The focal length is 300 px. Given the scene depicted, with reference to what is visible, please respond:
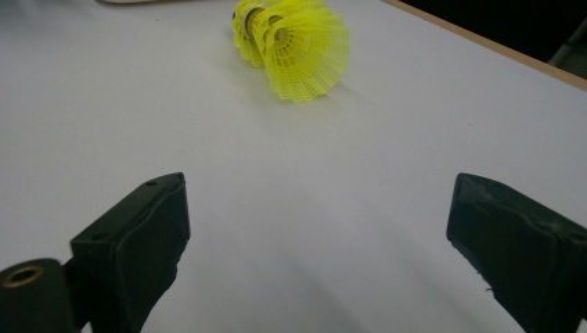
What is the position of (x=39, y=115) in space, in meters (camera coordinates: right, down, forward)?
(-0.154, -0.031, 0.181)

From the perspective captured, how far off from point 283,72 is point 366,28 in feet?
0.554

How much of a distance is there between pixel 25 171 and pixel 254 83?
0.489 ft

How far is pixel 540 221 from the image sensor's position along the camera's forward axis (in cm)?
6.6

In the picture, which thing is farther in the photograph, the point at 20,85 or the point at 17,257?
the point at 20,85

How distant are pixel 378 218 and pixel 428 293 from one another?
42 mm

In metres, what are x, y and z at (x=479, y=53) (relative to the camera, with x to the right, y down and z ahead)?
(0.207, -0.125, 0.332)

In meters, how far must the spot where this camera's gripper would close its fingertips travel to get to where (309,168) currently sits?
0.066

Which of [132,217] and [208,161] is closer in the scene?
[132,217]

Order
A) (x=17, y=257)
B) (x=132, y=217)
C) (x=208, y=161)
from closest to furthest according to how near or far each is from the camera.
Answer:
(x=132, y=217)
(x=17, y=257)
(x=208, y=161)

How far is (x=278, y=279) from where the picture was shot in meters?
0.130

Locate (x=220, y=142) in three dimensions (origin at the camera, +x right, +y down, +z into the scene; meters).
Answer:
(-0.044, -0.015, 0.184)

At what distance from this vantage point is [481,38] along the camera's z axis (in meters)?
0.423

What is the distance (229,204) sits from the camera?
0.504 feet

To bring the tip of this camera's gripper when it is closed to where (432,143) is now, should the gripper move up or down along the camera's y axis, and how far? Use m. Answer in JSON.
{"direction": "up", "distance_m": 0.022}

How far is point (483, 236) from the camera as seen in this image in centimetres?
8.0

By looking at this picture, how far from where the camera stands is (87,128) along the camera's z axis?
17.9cm

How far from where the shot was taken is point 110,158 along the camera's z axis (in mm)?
165

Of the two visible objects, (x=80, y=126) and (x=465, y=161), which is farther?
(x=465, y=161)

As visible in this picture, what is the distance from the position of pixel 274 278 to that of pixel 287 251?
0.54 inches

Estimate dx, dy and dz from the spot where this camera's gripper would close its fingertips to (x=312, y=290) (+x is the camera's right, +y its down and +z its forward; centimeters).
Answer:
(-0.1, 4.7, 1.6)

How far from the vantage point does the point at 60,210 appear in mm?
140

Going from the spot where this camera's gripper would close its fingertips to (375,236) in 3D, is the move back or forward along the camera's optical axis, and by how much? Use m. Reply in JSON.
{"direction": "forward", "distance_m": 0.039}

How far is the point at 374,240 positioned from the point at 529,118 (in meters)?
0.202

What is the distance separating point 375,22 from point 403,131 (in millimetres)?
203

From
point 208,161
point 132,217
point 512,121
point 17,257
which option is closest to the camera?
point 132,217

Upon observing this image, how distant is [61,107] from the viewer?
189 millimetres
